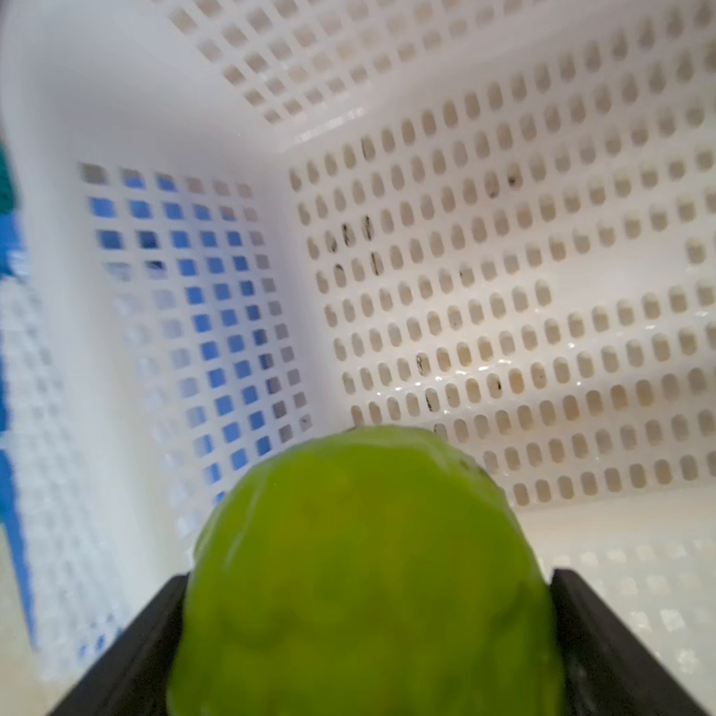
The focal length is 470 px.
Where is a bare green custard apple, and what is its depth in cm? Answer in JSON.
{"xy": [369, 647], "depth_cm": 6.6}
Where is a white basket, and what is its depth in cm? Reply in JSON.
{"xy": [570, 250], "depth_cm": 19.5}
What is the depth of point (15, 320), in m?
0.178
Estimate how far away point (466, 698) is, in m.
0.066
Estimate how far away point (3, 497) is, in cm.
22.5
